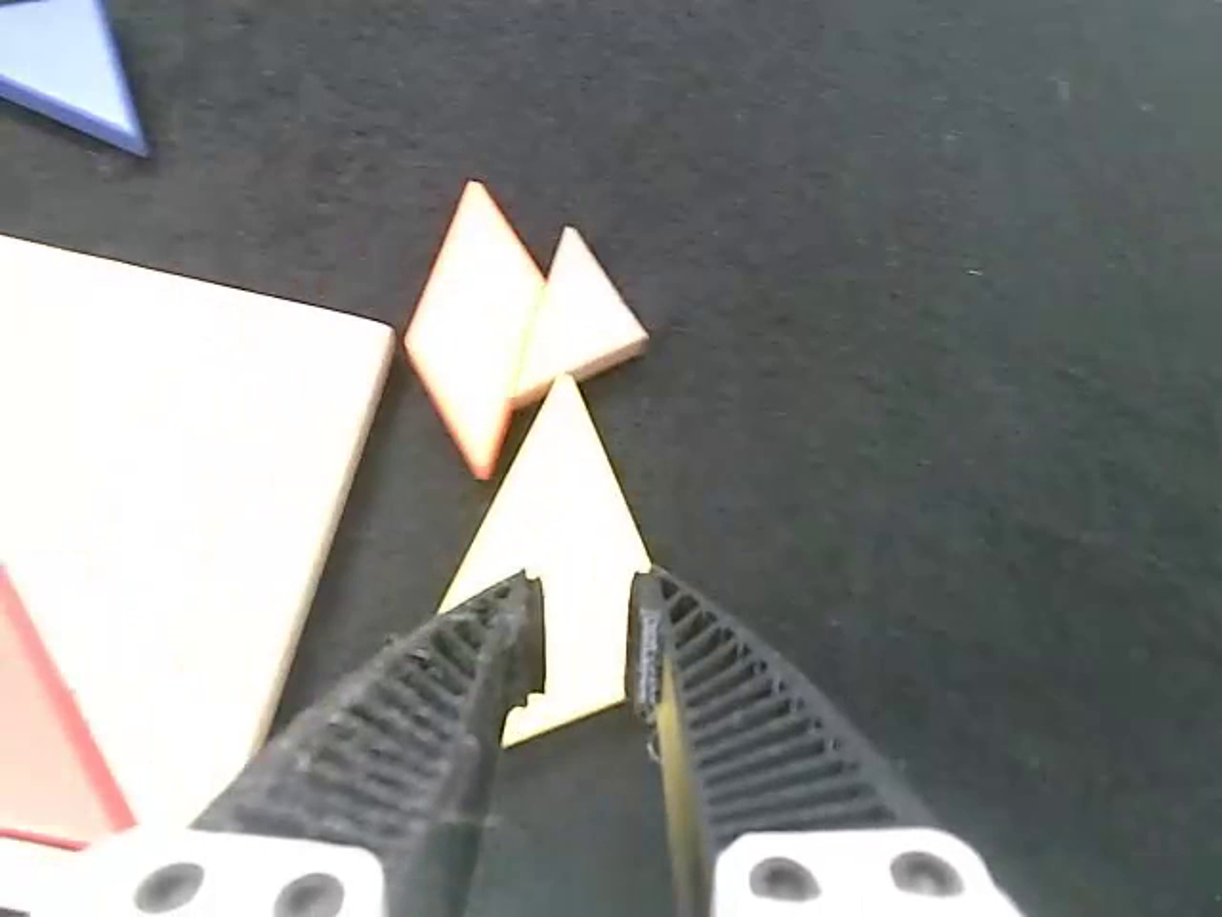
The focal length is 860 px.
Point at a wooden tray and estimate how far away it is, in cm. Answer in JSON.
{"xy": [155, 480], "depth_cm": 17.1}
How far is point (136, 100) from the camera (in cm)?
20.5
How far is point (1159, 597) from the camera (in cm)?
19.0
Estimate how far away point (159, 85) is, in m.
0.207
